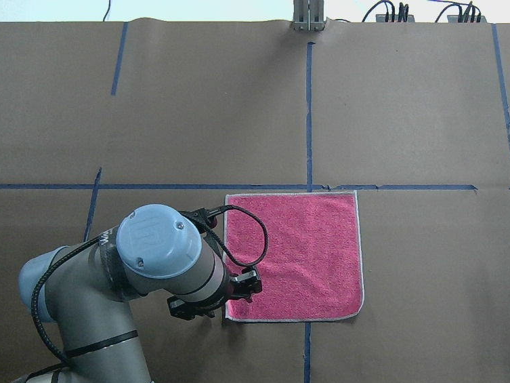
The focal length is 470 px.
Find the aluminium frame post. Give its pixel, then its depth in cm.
(308, 15), 99.2 cm
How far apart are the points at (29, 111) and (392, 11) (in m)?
0.831
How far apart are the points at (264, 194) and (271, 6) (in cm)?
59.5
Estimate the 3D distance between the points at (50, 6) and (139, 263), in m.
1.061
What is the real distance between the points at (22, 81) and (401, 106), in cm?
78.1
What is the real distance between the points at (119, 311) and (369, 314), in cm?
42.7
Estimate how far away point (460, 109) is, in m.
0.966
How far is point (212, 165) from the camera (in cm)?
91.1
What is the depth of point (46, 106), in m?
0.953
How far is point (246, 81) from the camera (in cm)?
98.3
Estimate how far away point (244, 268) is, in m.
0.710
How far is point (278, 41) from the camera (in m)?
1.021
